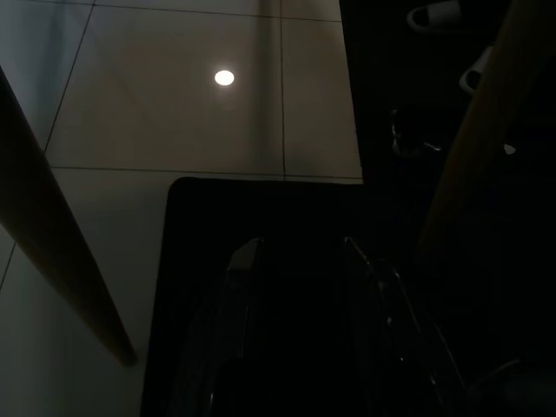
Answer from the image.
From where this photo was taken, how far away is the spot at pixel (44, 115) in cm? Measured from the camera, the spot at pixel (44, 115) is 85.8 cm away.
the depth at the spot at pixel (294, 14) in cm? Measured from the camera, the spot at pixel (294, 14) is 109.7 cm away.
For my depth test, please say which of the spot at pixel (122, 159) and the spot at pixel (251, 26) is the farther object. Comparing how far the spot at pixel (122, 159) and the spot at pixel (251, 26) are from the camera, the farther is the spot at pixel (251, 26).
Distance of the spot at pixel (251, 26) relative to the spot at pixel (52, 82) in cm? The spot at pixel (52, 82) and the spot at pixel (251, 26) are 56.0 cm apart.
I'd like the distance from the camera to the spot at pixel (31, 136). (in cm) The spot at pixel (31, 136) sits 23.7 cm from the camera.
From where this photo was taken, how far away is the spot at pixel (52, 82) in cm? The spot at pixel (52, 82) has a depth from the camera of 89.5 cm.
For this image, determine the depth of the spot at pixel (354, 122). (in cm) In this image, the depth of the spot at pixel (354, 122) is roughly 91.3 cm.
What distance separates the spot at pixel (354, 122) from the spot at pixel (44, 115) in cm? A straight line from the spot at pixel (354, 122) to the spot at pixel (44, 115) would be 76.7 cm long.
